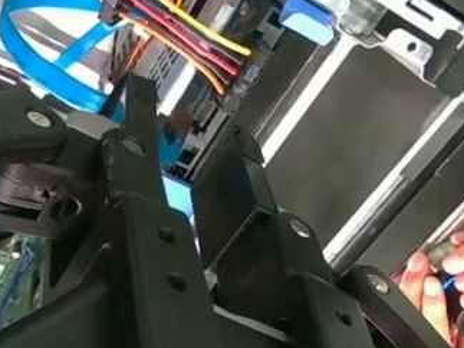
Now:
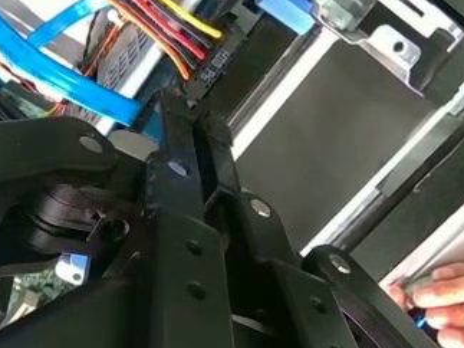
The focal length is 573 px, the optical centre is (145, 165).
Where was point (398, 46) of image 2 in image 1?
[412, 46]
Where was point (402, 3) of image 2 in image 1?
[414, 11]
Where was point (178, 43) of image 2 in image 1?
[211, 62]
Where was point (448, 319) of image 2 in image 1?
out of view
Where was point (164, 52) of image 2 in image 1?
[198, 69]
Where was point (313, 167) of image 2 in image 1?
[337, 154]
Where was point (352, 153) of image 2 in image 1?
[373, 139]
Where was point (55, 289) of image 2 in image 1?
hidden
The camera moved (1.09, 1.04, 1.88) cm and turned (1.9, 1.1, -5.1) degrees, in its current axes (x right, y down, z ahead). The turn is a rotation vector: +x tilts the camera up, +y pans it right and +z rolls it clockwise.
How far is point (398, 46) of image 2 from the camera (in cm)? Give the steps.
Same point in image 1: (412, 46)
Lens distortion: small
With the camera's turn undone = (412, 46) rotated by (-1.9, -1.1, 5.1) degrees = (406, 90)
Disparity in y = 90 − 46 = 44 px
Pixels from centre = 90 − 165 = -75 px
Depth = (focal length × move down − pixels from centre × move ahead) ÷ disparity = (573 × 1.04 − (-75) × 1.88) ÷ 44 = (595.92 − (-141)) ÷ 44 = 736.92 ÷ 44 = 16.7 cm
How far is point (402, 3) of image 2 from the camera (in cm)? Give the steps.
Same point in image 1: (414, 11)
Lens distortion: small
With the camera's turn undone = (414, 11) rotated by (-1.9, -1.1, 5.1) degrees = (410, 56)
Disparity in y = 56 − 3 = 53 px
Pixels from centre = 56 − 165 = -109 px
Depth = (focal length × move down − pixels from centre × move ahead) ÷ disparity = (573 × 1.04 − (-109) × 1.88) ÷ 53 = (595.92 − (-204.92)) ÷ 53 = 800.84 ÷ 53 = 15.1 cm
